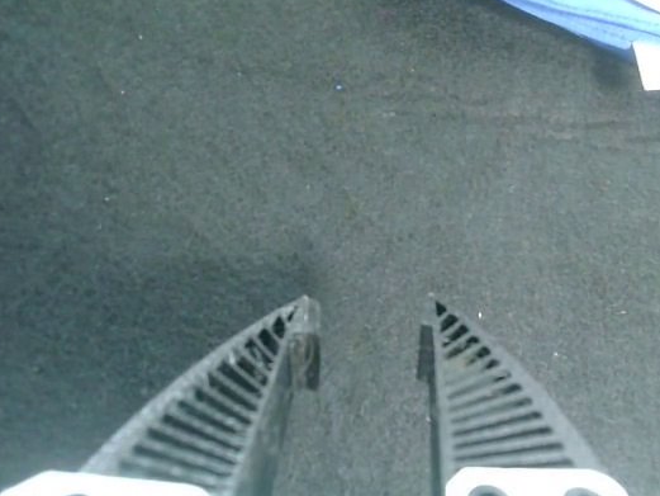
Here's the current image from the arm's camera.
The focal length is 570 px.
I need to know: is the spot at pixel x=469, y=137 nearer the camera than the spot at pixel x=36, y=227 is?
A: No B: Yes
A
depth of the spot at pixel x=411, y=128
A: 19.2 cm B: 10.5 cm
A
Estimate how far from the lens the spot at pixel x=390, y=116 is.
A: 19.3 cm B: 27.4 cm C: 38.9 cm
A
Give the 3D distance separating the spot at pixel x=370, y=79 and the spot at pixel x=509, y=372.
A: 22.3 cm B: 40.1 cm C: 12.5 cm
C
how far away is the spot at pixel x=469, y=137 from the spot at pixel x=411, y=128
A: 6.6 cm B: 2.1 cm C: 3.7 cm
B
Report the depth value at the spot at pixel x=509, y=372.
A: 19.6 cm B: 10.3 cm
B
